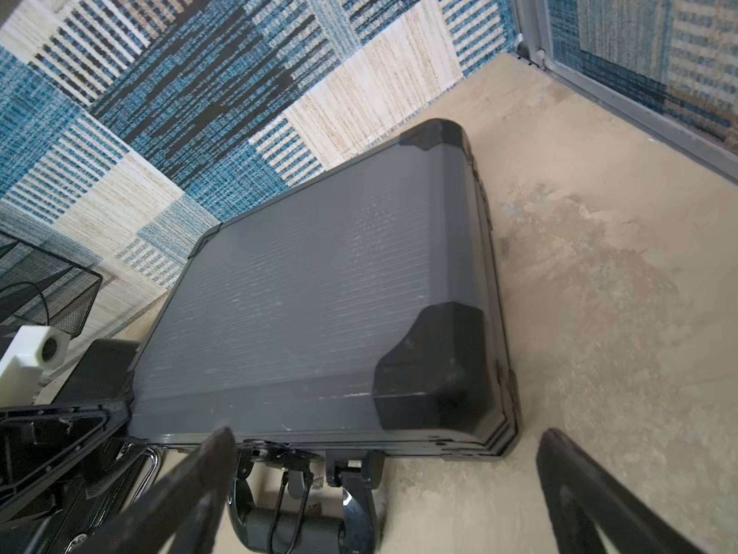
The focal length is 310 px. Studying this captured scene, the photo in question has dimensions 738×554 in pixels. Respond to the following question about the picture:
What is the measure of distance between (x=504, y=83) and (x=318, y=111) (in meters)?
0.26

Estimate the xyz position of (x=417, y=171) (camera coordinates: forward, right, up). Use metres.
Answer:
(0.219, 0.035, 0.070)

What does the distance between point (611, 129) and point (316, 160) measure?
1.322 ft

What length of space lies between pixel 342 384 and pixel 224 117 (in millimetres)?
455

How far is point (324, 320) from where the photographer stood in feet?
0.64

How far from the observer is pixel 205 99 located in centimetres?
45.0

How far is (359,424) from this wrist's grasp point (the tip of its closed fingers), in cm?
5.8

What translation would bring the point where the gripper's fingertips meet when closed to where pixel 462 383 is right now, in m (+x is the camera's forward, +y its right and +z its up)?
(0.034, 0.033, 0.008)

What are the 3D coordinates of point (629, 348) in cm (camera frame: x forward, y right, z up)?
(18.3, 16.2, -4.1)

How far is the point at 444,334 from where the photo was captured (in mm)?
142

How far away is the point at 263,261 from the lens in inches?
11.04

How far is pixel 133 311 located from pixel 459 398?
77.2 cm

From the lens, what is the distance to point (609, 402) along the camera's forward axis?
6.95 inches

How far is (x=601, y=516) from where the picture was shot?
66mm

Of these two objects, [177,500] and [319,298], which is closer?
[177,500]

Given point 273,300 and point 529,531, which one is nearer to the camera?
point 529,531

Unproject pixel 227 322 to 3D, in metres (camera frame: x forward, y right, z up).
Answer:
(0.261, -0.114, -0.034)

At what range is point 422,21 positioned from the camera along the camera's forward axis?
1.350 feet

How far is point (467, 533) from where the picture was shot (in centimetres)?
18.4

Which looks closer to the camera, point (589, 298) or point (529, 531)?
point (529, 531)

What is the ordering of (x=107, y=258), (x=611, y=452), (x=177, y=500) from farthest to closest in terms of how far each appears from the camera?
(x=107, y=258)
(x=611, y=452)
(x=177, y=500)

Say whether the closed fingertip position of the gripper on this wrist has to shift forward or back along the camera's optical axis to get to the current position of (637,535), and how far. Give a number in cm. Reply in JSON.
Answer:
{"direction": "back", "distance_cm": 3.7}

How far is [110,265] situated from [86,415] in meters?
0.47

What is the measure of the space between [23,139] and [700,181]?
0.76 metres

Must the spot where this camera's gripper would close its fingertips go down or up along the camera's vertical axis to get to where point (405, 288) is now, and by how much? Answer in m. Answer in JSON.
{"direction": "up", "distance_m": 0.044}

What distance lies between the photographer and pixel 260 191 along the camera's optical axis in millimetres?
550

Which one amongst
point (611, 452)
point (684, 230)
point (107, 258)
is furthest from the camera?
point (107, 258)
